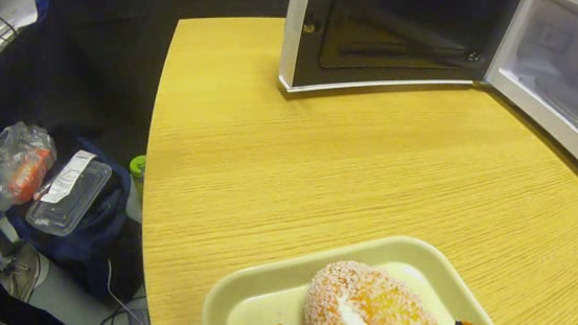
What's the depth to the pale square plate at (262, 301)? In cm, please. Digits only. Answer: 17.8
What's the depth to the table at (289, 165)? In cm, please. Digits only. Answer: 27.2
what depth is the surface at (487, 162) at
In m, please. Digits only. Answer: 0.299
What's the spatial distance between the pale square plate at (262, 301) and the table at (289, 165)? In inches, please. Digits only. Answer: 5.1
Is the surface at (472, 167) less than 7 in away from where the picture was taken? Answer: No
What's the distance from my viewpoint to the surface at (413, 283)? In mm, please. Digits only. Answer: 192
